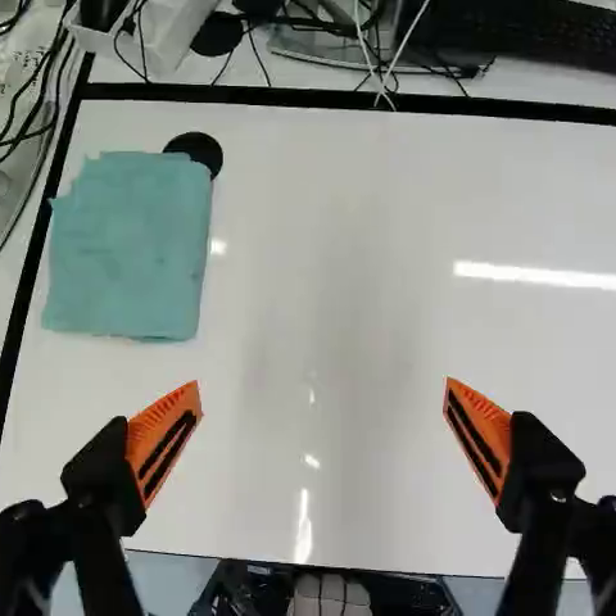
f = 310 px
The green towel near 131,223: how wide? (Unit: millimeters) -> Around 206 mm across.
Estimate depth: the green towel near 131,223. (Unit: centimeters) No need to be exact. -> The camera is 40 cm from the green towel near 131,223.
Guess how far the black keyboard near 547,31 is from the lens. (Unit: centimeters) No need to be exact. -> Close to 43 cm.
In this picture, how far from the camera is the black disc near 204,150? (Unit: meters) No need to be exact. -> About 0.43 m from the camera.
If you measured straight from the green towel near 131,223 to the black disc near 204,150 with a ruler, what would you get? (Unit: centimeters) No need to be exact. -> I get 15 cm.
